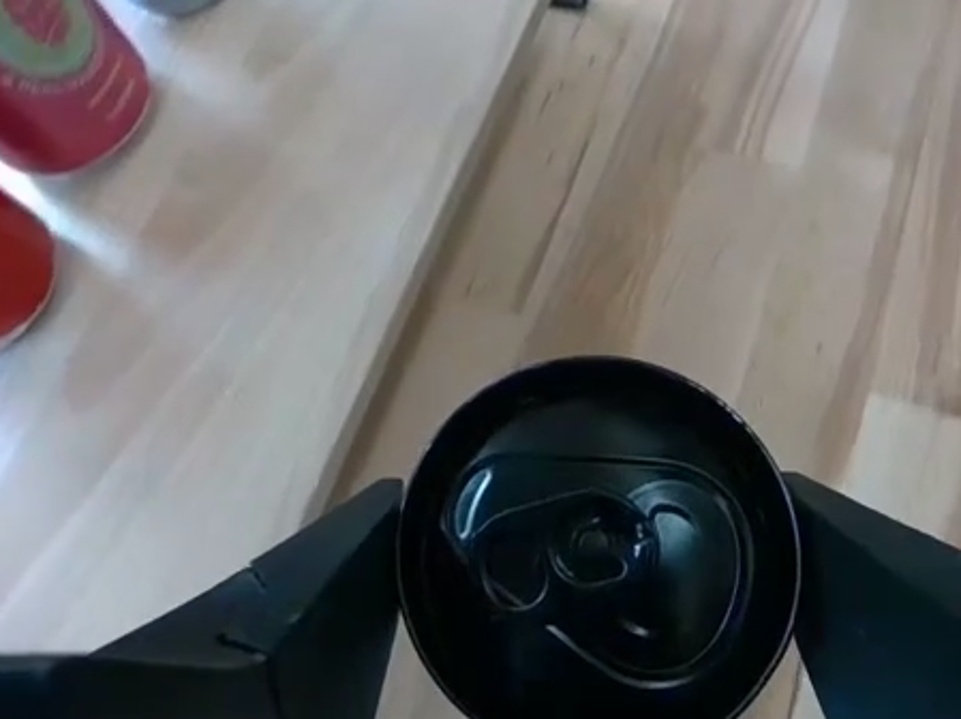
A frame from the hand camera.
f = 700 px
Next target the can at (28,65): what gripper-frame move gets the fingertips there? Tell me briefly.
The can at (28,65) is 16.8 cm left, 7.9 cm up and 14.2 cm forward.
